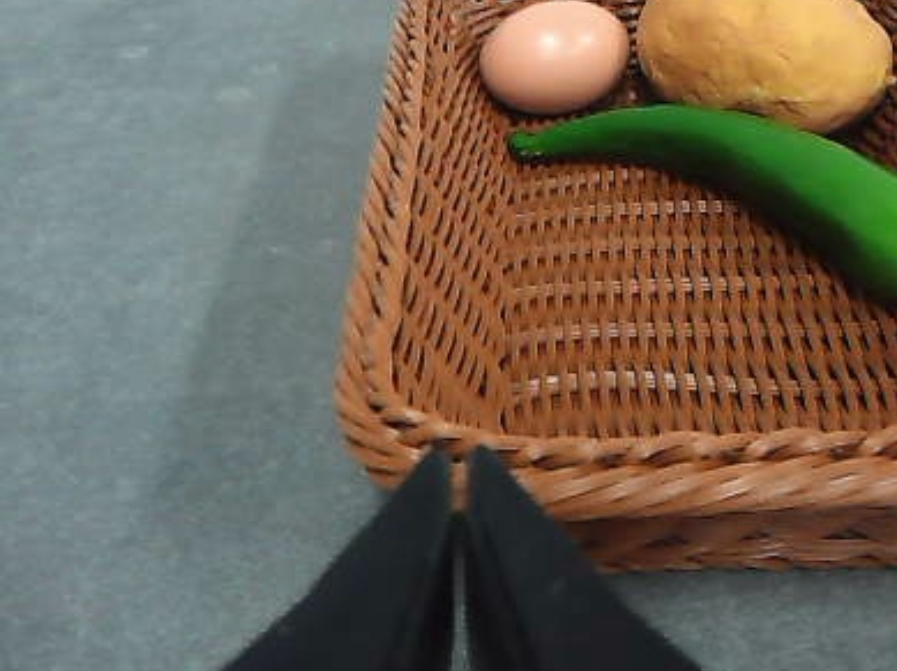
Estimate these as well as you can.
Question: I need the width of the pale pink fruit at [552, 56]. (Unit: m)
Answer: 0.056 metres

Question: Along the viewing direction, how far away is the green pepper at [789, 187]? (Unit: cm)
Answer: 31.8 centimetres

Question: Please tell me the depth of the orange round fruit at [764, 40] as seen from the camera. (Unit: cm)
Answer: 35.4 centimetres

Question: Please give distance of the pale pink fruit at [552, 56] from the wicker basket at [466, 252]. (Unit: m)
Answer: 0.114 metres

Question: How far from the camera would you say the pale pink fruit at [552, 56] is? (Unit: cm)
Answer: 39.3 centimetres

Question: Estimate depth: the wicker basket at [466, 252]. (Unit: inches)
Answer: 12.2 inches

